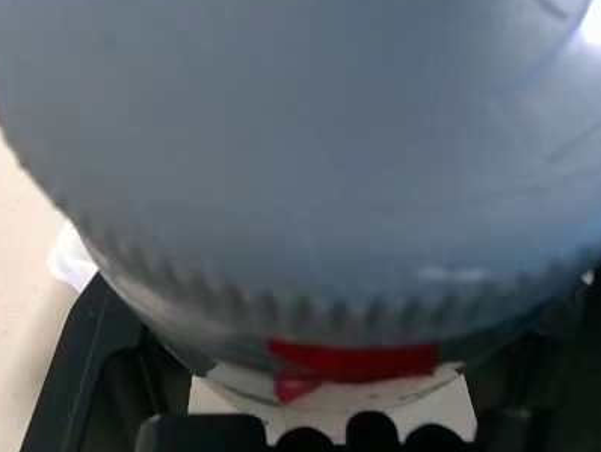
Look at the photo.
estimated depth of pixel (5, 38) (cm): 5
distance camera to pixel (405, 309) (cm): 5
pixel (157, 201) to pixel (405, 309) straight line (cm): 2
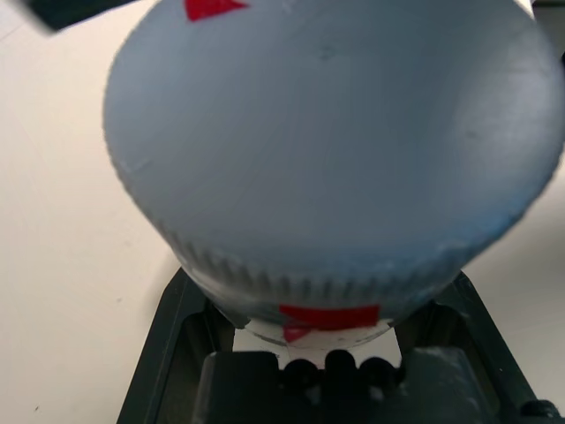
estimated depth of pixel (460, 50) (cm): 5
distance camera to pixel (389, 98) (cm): 5
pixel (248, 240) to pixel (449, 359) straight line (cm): 4
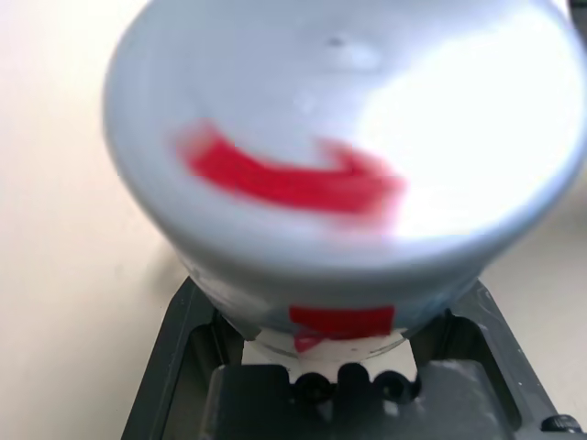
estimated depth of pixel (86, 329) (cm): 20
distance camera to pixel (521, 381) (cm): 7
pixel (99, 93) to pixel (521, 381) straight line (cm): 35
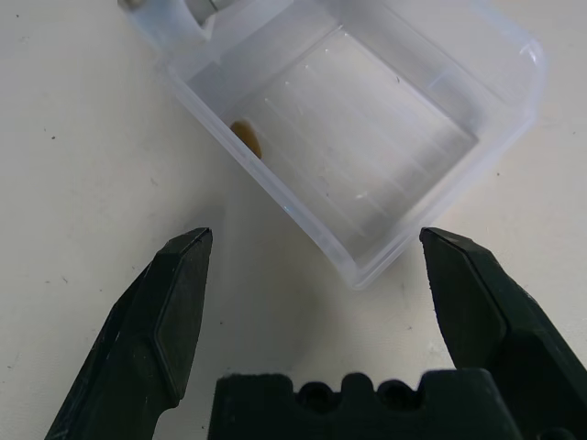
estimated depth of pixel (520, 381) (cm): 8
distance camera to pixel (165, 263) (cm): 10
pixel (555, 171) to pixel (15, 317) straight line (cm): 25
